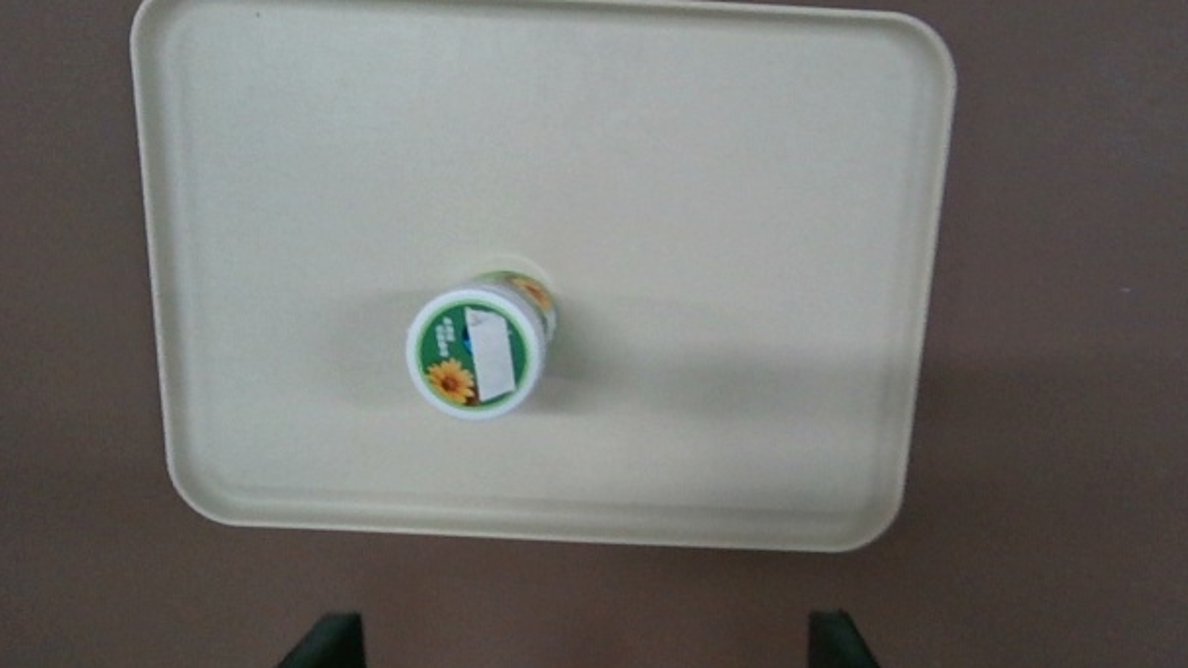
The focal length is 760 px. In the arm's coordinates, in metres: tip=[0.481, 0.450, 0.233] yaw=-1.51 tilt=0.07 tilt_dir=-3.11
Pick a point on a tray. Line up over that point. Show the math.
Tray: pixel (747, 240)
Spot straight below the gripper: (621, 369)
Offset right in the image ≈ 0.063 m
Offset up in the image ≈ 0.065 m
Image right, in the arm's axes = (cos(yaw), sin(yaw)) = (cos(-1.51), sin(-1.51)) = (0.061, -0.998)
Image up, in the arm's axes = (-sin(yaw), cos(yaw)) = (0.998, 0.061)
Move = offset right * image right + offset up * image up = 0.063 * (0.061, -0.998) + 0.065 * (0.998, 0.061) = (0.069, -0.059) m
Target = tip + move = (0.481, 0.450) + (0.069, -0.059) = (0.550, 0.391) m
Length of the move = sqrt(0.069^2 + (-0.059)^2) = 0.091 m
Lined up before moving (within 0.02 m)? 0.091 >= 0.02, so no
